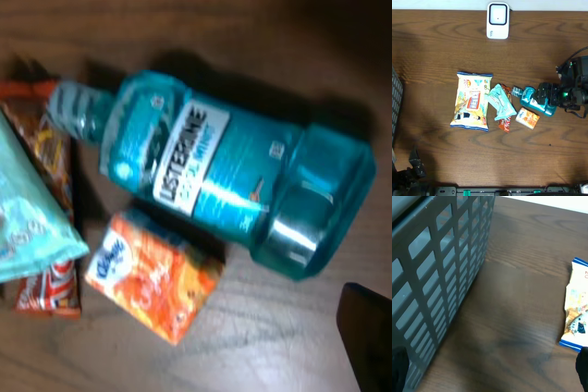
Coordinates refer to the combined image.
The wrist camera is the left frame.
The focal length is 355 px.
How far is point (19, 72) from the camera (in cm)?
25.2
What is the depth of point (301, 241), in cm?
16.3
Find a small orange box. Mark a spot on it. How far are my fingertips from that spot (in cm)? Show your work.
Where the fingertips would meet: pixel (146, 324), depth ≈ 9.5 cm
Small orange box: pixel (150, 271), depth ≈ 21.2 cm
Forward = object depth - fingertip depth = 21.2 - 9.5 = 11.7 cm
Right of the fingertips ≈ 0.2 cm
Down from the fingertips ≈ 1.2 cm
Distance = √(forward² + right² + down²) = √(11.7² + 0.2² + 1.2²) = 11.8 cm
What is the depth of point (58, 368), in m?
0.289
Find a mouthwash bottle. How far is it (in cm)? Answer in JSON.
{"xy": [216, 173], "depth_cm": 17.6}
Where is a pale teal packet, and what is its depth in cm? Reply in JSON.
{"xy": [3, 186], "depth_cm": 21.6}
